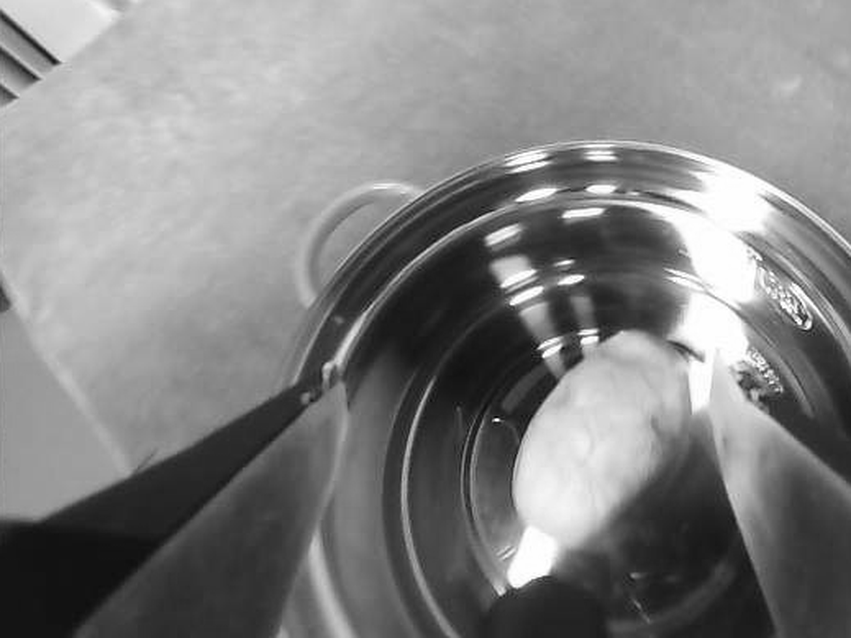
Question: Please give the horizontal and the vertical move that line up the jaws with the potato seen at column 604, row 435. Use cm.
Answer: right: 2.9 cm, down: 10.0 cm

